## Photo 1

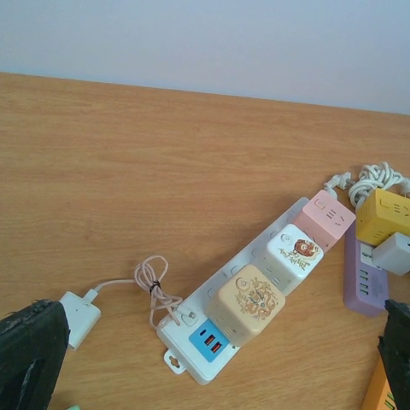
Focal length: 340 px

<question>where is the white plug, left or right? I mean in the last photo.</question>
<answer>right</answer>
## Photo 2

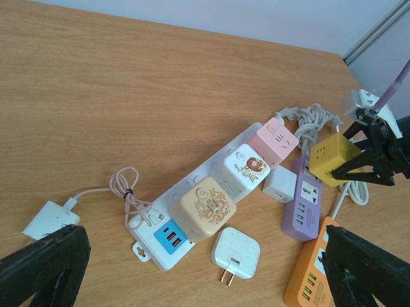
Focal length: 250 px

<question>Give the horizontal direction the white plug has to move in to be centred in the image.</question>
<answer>right</answer>
